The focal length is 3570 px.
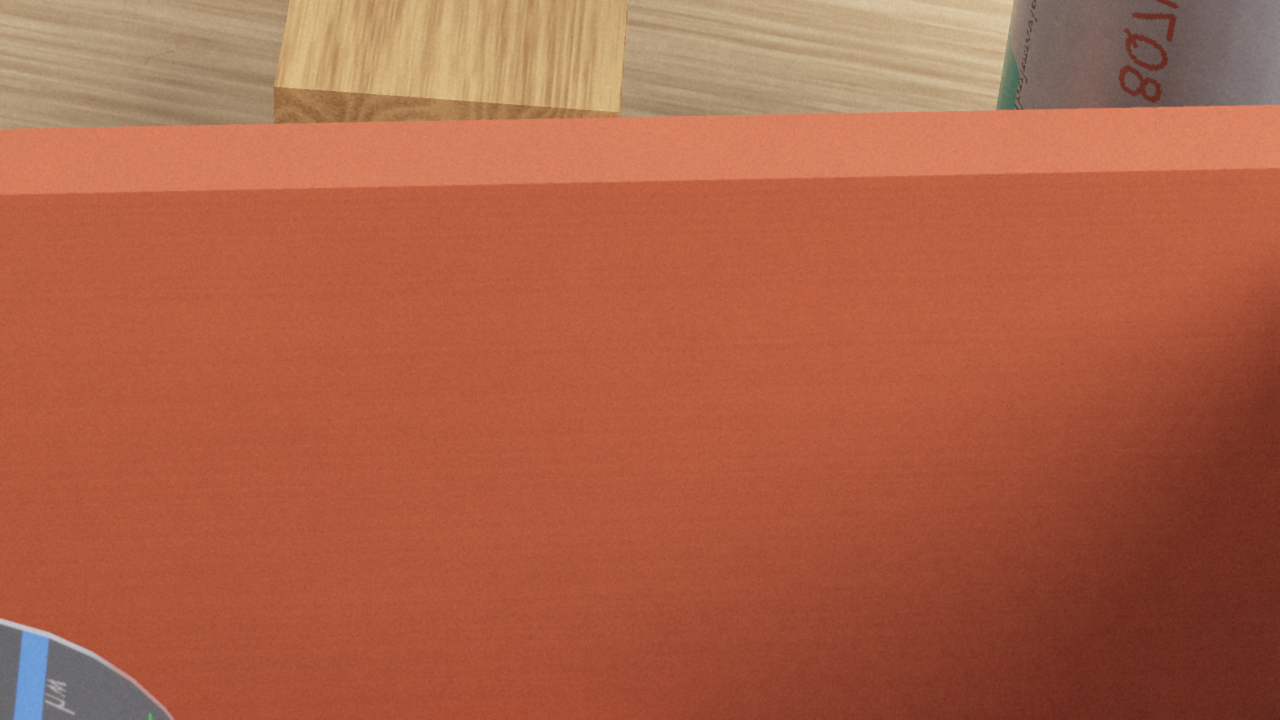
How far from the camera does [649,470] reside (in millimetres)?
508

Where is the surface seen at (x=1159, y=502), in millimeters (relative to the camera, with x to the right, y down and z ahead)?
(76, 21, 523)

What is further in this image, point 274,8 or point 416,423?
point 274,8

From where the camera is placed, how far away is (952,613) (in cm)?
53.6

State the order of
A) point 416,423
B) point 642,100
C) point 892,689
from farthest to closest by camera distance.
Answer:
point 642,100 > point 892,689 > point 416,423

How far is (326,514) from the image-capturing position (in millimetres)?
508

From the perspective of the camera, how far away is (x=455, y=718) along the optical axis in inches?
21.30

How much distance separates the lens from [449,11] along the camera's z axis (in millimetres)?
597

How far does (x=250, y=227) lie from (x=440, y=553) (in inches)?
2.71

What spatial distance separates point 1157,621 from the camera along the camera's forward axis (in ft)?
1.78

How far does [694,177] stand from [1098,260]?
0.193 ft

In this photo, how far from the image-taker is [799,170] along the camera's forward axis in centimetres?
47.4

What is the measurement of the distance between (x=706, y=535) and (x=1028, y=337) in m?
0.06

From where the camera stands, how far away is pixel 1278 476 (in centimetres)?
52.2

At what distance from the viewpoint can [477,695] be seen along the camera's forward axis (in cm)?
53.8

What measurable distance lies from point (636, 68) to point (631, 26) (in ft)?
0.04

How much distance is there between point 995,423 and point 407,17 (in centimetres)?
14.1

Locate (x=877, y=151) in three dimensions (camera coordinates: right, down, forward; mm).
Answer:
(32, -28, 478)

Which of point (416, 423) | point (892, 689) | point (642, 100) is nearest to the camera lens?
point (416, 423)

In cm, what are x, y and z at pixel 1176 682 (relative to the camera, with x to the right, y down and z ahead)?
(8.3, 5.0, 55.2)

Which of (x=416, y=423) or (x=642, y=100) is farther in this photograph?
(x=642, y=100)

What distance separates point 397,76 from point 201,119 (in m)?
0.09
